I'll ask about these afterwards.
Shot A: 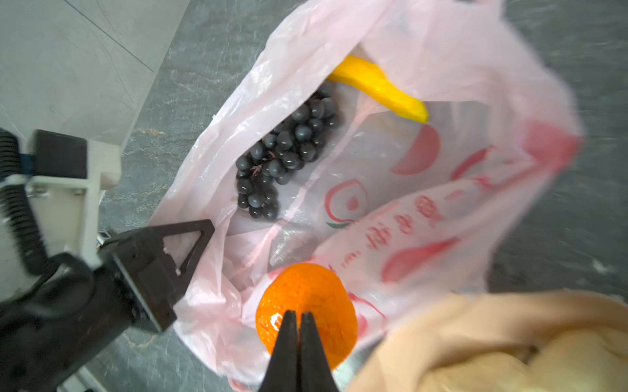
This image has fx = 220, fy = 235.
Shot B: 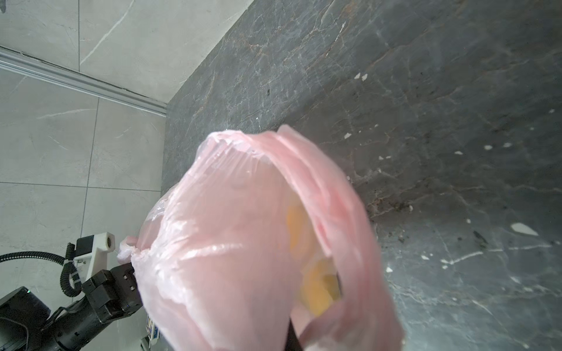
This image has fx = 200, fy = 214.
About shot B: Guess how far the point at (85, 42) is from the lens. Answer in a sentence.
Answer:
Along the camera's viewing axis, the point at (85, 42) is 0.464 m out.
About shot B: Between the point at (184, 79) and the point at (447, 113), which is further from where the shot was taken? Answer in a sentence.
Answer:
Between the point at (184, 79) and the point at (447, 113), the one that lies farther from the camera is the point at (184, 79).
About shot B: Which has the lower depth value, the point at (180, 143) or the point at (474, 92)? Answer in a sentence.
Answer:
Looking at the point at (180, 143) and the point at (474, 92), what sits nearer the lens is the point at (474, 92).
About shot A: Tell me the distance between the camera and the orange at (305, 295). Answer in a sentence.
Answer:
The range from the camera to the orange at (305, 295) is 0.108 m.
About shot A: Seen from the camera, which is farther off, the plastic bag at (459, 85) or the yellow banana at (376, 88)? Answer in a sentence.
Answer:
Comparing the yellow banana at (376, 88) and the plastic bag at (459, 85), the more distant object is the yellow banana.
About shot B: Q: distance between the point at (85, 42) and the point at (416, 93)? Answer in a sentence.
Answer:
The real-world distance between the point at (85, 42) and the point at (416, 93) is approximately 0.671 m.
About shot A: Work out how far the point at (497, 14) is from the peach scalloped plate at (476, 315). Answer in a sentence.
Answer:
The distance separating the point at (497, 14) and the peach scalloped plate at (476, 315) is roughly 0.189 m.
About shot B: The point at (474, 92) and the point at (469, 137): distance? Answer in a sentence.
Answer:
The point at (474, 92) and the point at (469, 137) are 0.029 m apart.
